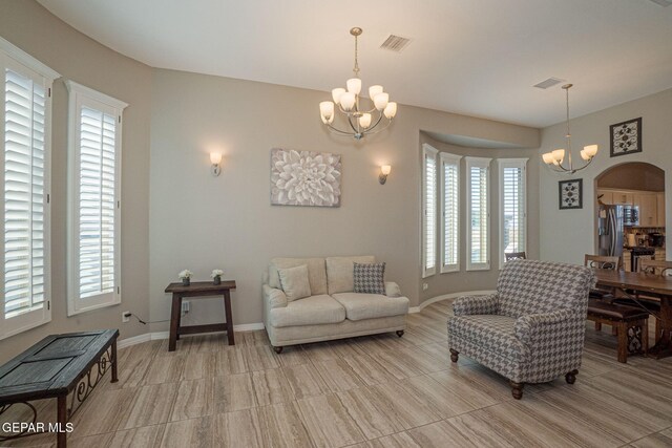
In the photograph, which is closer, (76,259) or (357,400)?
(357,400)

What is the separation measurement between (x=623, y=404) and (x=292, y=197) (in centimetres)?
382

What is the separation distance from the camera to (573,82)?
4.23 meters

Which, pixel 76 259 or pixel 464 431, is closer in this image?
pixel 464 431

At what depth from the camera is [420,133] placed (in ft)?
16.9

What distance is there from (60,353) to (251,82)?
3.54 m

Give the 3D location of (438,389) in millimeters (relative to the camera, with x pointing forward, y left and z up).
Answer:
(2627, -877, -1421)

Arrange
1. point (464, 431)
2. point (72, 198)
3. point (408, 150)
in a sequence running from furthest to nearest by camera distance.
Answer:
point (408, 150) > point (72, 198) > point (464, 431)

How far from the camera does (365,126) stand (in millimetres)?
3100

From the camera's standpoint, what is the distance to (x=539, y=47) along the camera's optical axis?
3.38 metres

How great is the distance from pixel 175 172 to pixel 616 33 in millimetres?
5095

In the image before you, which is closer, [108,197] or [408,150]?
[108,197]

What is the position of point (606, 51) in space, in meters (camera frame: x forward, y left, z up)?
(3.47, -3.06, 1.95)

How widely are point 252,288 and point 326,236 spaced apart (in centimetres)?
123

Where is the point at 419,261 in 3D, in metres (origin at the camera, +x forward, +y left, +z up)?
(5.03, -1.37, -0.62)

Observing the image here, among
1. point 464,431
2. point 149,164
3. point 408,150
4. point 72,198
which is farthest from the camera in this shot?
point 408,150

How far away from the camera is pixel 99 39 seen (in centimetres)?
324

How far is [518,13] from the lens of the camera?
2814 mm

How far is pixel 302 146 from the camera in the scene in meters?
4.33

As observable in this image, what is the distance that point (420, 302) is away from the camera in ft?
17.0

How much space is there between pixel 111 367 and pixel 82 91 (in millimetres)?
2697

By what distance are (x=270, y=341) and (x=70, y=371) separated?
1924 millimetres

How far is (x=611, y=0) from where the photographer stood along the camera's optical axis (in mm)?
2664
